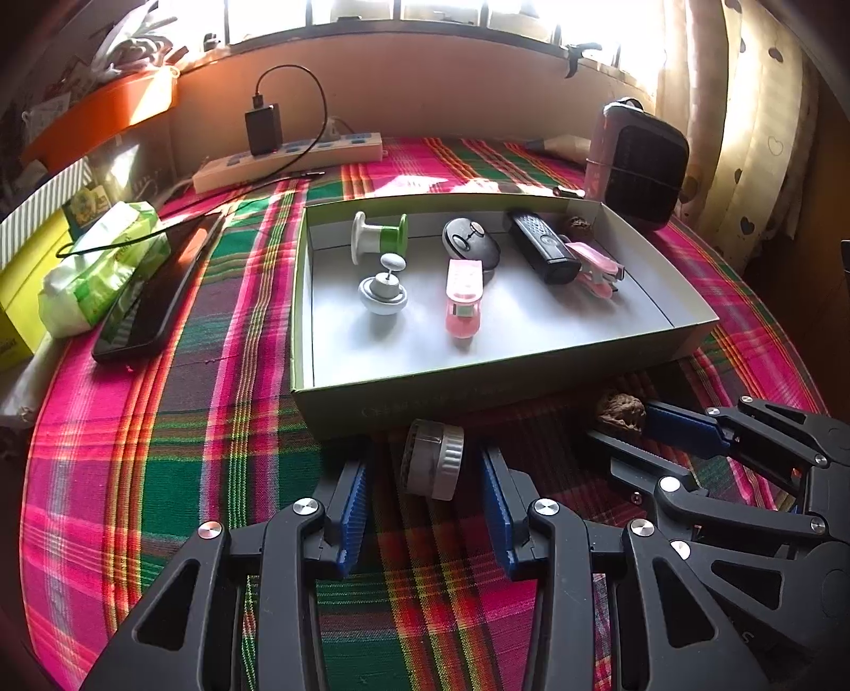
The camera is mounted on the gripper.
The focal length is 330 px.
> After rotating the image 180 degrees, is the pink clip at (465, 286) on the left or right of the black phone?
Left
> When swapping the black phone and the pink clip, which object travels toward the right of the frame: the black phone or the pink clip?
The black phone
